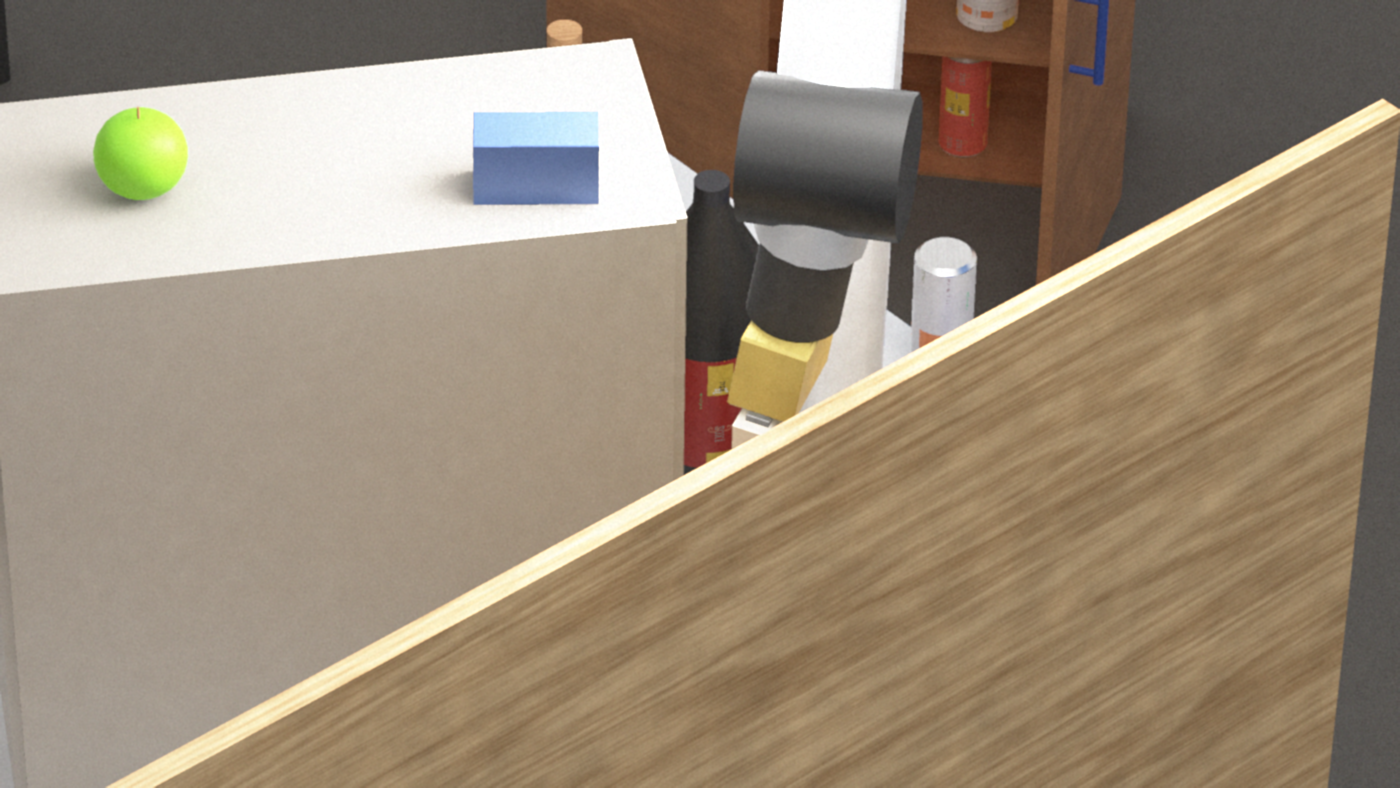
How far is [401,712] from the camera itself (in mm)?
4050

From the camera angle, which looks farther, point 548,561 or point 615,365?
point 615,365

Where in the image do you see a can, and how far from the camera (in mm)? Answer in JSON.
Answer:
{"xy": [942, 289], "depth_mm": 5007}

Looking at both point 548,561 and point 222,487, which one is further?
point 222,487

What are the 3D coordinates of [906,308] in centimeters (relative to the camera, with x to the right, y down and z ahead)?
(21.7, -9.0, 615.8)

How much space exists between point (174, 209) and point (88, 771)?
503 mm

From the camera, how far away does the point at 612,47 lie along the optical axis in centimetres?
456.4

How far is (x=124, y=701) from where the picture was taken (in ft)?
15.056

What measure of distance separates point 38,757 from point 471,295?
1.785 ft

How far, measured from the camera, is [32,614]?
14.813 ft

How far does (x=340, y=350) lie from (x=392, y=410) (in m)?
0.074

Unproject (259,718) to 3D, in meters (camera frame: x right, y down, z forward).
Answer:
(-0.298, 0.220, 3.963)

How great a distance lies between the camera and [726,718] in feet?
14.166

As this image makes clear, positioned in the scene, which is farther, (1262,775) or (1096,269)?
(1262,775)

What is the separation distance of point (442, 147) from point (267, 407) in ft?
0.786

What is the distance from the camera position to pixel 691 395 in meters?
4.888

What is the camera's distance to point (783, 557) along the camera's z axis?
4.263m

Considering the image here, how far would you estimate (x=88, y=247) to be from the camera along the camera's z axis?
4360 mm
